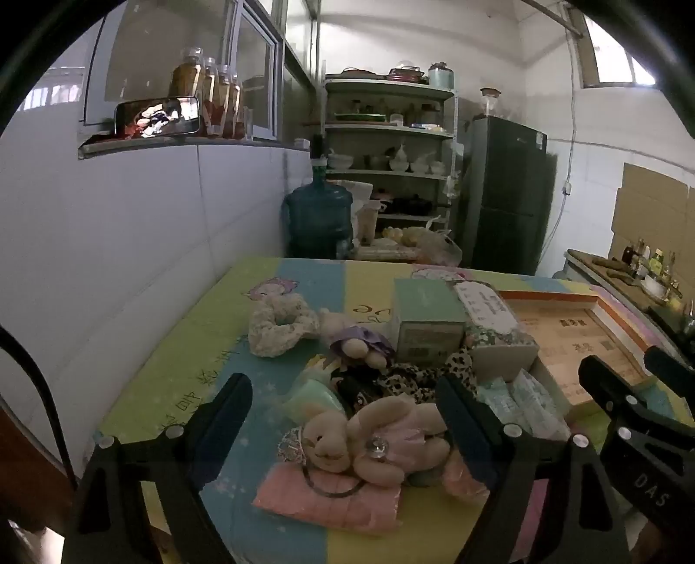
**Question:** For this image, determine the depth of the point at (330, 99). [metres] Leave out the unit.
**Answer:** 1.720

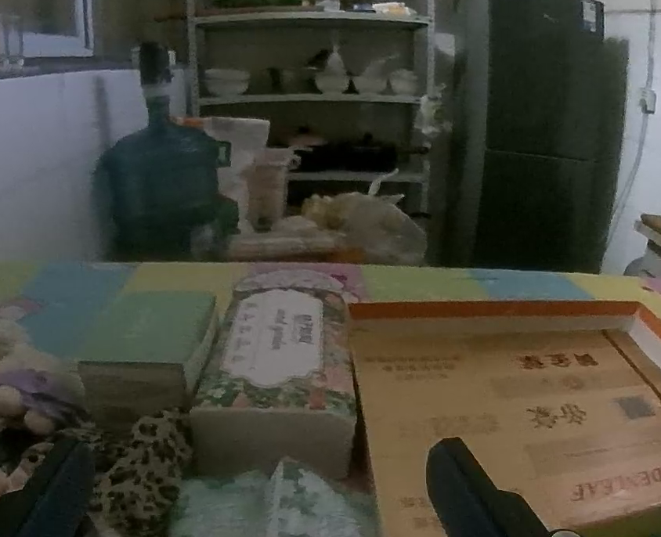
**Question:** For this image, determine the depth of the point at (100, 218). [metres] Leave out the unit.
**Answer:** 0.986

